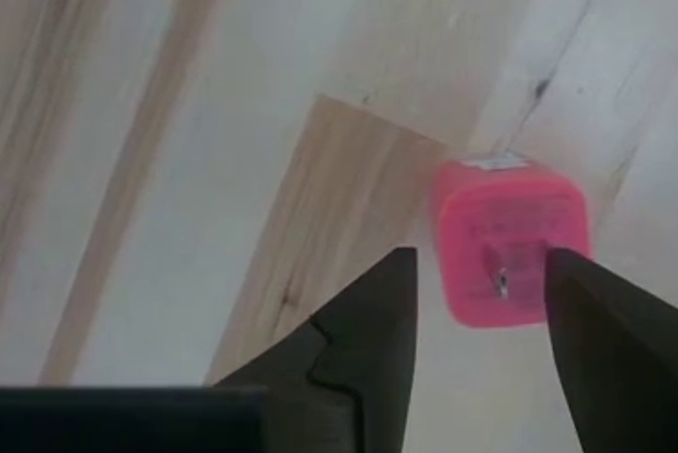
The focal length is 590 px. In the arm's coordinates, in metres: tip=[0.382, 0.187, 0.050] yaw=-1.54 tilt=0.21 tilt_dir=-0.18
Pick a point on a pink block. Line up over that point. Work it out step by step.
Pink block: at (508, 206)
Where the gripper would land: (472, 236)
Error right in the image ≈ 0.008 m
Error up in the image ≈ 0.007 m
Image right, in the arm's axes = (cos(yaw), sin(yaw)) = (cos(-1.54), sin(-1.54)) = (0.031, -1.000)
Image up, in the arm's axes = (-sin(yaw), cos(yaw)) = (1.000, 0.031)
Move = error right × image right + error up × image up = 0.008 × (0.031, -1.000) + 0.007 × (1.000, 0.031) = (0.007, -0.008) m
Target = tip + move = (0.382, 0.187) + (0.007, -0.008) = (0.389, 0.179) m
Distance to move = √(0.007² + (-0.008)²) = 0.011 m
Lined up to begin with (within 0.02 m)? 0.011 < 0.02, so yes
